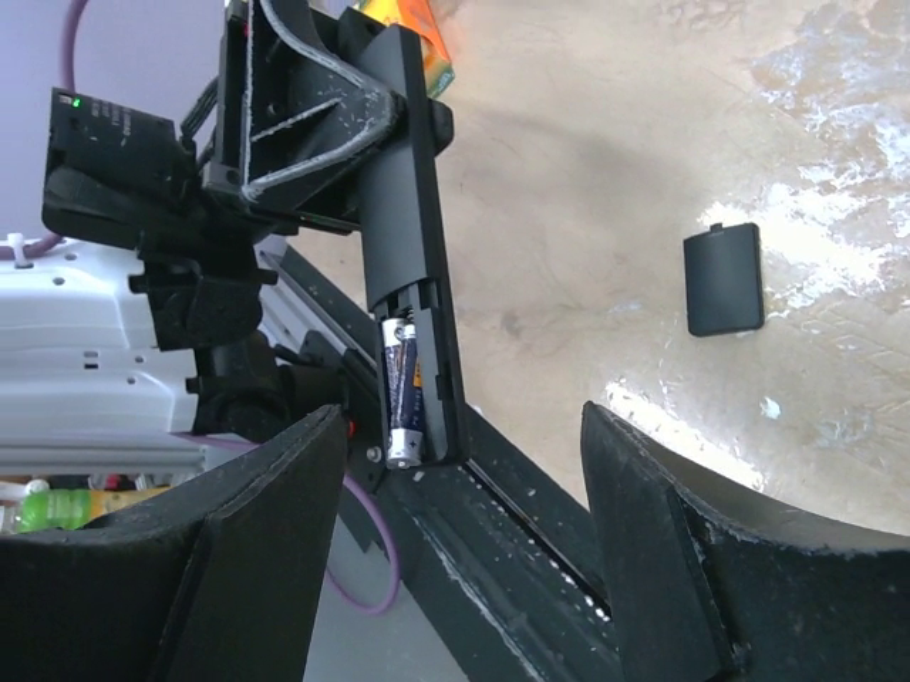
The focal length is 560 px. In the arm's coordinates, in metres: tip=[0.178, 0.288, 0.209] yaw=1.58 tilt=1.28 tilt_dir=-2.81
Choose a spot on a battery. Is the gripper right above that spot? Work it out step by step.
Battery: pixel (400, 334)
Going straight down, the gripper lands at: (748, 456)
Gap right in the image ≈ -0.030 m
Gap up in the image ≈ 0.030 m
Image right, in the arm's axes = (cos(yaw), sin(yaw)) = (cos(1.58), sin(1.58)) = (-0.009, 1.000)
Image up, in the arm's axes = (-sin(yaw), cos(yaw)) = (-1.000, -0.009)
Move = gap right × image right + gap up × image up = -0.030 × (-0.009, 1.000) + 0.030 × (-1.000, -0.009) = (-0.030, -0.030) m
New position = tip + move = (0.178, 0.288) + (-0.030, -0.030) = (0.148, 0.258) m
Length of the move = √((-0.030)² + (-0.030)²) = 0.042 m
Lined up (within 0.02 m)? 0.042 ≥ 0.02, so no
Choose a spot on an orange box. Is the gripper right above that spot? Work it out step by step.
Orange box: pixel (437, 60)
Going straight down, the gripper lands at: (748, 456)
Gap right in the image ≈ -0.205 m
Gap up in the image ≈ 0.354 m
Image right, in the arm's axes = (cos(yaw), sin(yaw)) = (cos(1.58), sin(1.58)) = (-0.009, 1.000)
Image up, in the arm's axes = (-sin(yaw), cos(yaw)) = (-1.000, -0.009)
Move = gap right × image right + gap up × image up = -0.205 × (-0.009, 1.000) + 0.354 × (-1.000, -0.009) = (-0.352, -0.208) m
New position = tip + move = (0.178, 0.288) + (-0.352, -0.208) = (-0.174, 0.080) m
Length of the move = √((-0.352)² + (-0.208)²) = 0.409 m
Lined up (within 0.02 m)? 0.409 ≥ 0.02, so no
